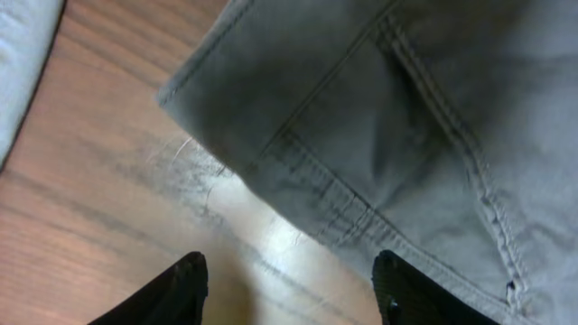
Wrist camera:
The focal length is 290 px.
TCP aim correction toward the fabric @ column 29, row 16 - left by 9.7cm, up by 7.3cm
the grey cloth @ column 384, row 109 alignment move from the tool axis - right by 3.7cm, up by 4.1cm
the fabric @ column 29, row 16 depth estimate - 10.8cm
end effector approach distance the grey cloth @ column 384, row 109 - 4.0cm
